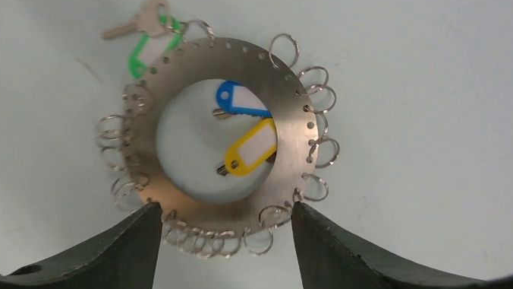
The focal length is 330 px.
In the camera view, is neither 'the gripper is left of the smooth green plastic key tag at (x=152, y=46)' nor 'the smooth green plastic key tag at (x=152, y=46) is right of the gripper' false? no
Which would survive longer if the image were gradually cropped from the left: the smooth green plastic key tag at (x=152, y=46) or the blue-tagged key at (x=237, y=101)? the blue-tagged key
